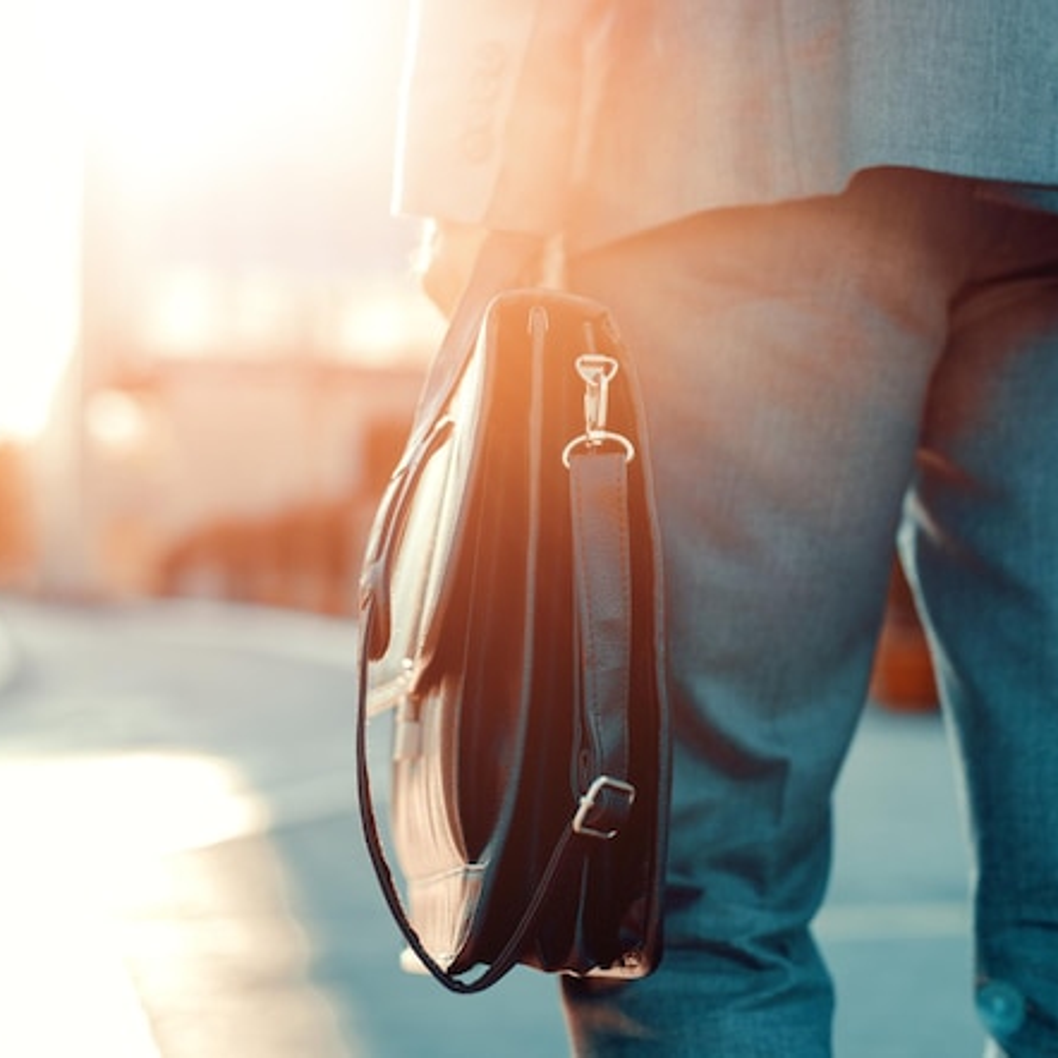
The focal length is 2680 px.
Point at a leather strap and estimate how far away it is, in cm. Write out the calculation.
Pixel: (604, 633)
Edge pixels: (599, 451), (609, 834)
Size in pixels = sqrt((609 - 599)^2 + (834 - 451)^2) = 383 px
Physical size ≈ 17.3 cm
Depth = focal length * physical size / size in pixels = 2680 * 17.3 / 383 = 121.1 cm
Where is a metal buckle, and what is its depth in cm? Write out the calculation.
Pixel: (597, 405)
Edge pixels: (592, 336), (597, 446)
Size in pixels = sqrt((597 - 592)^2 + (446 - 336)^2) = 110 px
Physical size ≈ 5.0 cm
Depth = focal length * physical size / size in pixels = 2680 * 5.0 / 110 = 121.8 cm
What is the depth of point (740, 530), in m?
1.283
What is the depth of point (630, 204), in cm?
129.0
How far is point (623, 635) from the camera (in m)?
1.212
